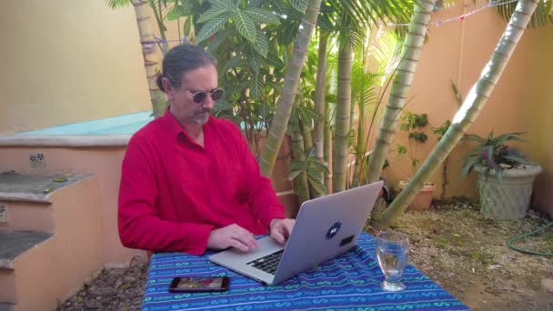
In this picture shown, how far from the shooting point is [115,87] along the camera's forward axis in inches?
161

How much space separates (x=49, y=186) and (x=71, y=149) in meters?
0.36

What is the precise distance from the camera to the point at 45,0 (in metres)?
3.33

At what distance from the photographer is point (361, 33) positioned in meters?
2.40

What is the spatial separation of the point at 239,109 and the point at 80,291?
57.4 inches

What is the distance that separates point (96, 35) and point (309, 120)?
2.25 m

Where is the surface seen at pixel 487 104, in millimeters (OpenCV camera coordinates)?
(2032, -494, 4320)

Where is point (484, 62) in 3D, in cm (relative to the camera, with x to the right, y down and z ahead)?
(196, -88, 423)

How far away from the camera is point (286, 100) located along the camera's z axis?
2.23 meters

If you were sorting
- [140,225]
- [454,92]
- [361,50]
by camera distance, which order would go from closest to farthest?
1. [140,225]
2. [361,50]
3. [454,92]

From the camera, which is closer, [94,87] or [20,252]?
[20,252]

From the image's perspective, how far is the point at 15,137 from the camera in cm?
286

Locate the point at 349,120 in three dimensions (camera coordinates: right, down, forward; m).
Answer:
(0.47, -0.22, 2.88)

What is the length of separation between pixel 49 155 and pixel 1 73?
73 cm

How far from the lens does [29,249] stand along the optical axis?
7.41ft

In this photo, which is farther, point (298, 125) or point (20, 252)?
point (298, 125)

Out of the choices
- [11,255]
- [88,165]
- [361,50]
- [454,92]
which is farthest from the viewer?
[454,92]

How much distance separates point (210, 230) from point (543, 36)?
3995 millimetres

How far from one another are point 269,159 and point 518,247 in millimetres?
2185

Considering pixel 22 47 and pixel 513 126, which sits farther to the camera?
pixel 513 126

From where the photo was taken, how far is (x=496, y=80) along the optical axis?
278cm

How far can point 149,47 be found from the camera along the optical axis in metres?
2.23

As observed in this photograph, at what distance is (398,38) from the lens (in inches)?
132
